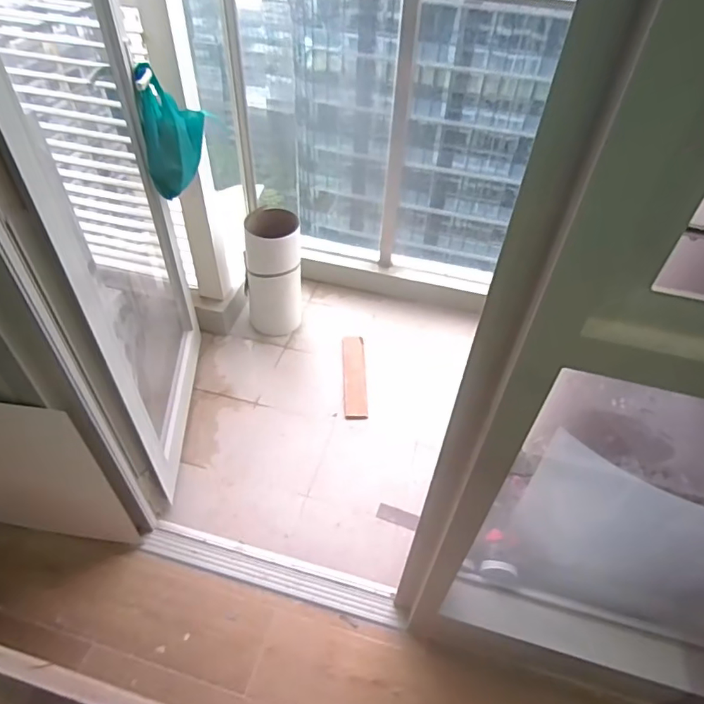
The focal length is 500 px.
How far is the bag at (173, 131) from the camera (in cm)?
135.8
